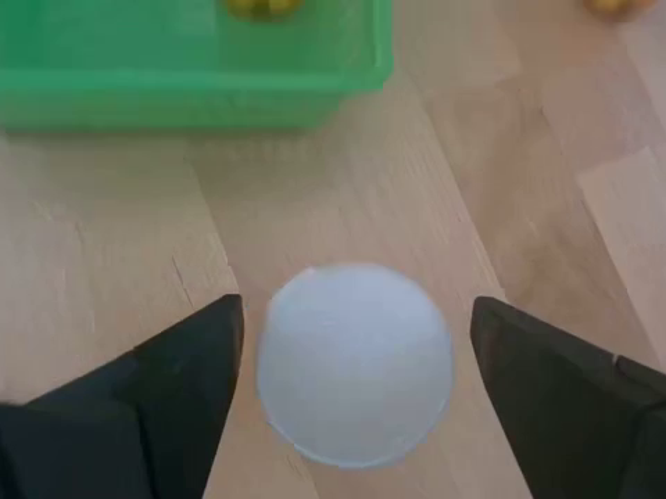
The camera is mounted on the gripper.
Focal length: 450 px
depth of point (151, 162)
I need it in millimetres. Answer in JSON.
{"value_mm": 163}
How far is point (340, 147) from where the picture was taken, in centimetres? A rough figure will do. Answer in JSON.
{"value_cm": 17}
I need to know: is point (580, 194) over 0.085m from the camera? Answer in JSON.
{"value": true}
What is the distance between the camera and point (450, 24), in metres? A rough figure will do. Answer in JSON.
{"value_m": 0.19}
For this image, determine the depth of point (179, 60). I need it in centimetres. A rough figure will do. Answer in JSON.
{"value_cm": 17}
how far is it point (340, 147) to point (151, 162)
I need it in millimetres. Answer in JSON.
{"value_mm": 71}
